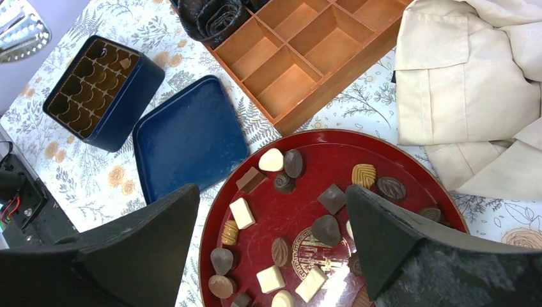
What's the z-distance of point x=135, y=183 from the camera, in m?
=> It's 0.463 meters away.
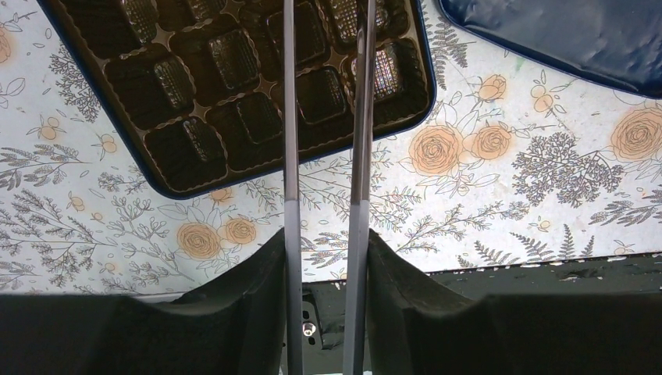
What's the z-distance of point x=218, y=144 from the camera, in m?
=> It's 0.213 meters away.
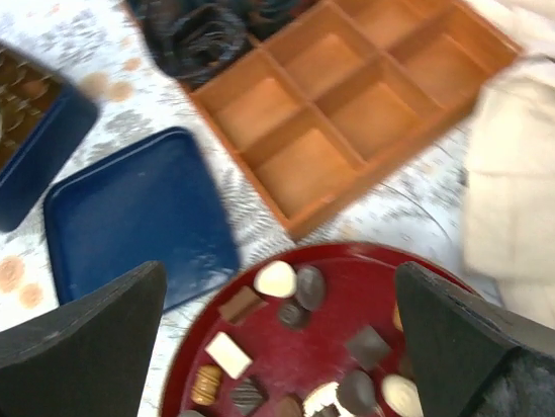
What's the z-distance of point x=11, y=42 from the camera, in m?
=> It's 0.590 meters away.
